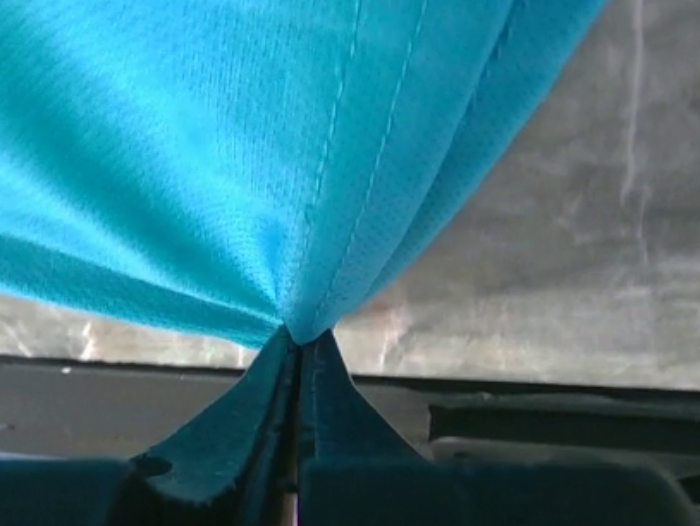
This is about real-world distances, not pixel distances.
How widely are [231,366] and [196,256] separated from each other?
73 millimetres

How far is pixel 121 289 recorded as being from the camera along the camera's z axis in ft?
0.473

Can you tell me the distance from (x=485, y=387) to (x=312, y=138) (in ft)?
0.349

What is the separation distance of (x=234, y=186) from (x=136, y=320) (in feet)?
0.182

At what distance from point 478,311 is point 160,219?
0.068 m

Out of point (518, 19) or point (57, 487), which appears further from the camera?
point (518, 19)

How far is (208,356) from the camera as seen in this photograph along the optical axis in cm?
19.1

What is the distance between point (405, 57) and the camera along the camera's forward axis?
8.4 centimetres

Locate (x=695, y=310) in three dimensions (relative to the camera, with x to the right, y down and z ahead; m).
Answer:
(0.066, 0.009, 0.132)

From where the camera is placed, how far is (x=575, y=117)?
9.2 centimetres

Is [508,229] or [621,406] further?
[621,406]

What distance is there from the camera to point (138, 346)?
0.193 m

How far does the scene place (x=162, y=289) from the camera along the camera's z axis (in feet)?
0.468

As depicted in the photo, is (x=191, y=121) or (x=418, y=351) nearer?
(x=191, y=121)

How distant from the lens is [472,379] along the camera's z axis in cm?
17.9

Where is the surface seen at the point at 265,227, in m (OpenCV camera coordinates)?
(-0.015, -0.006, 0.119)

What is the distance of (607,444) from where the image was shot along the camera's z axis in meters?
0.186

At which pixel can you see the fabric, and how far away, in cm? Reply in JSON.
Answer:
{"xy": [196, 54], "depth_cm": 8.9}
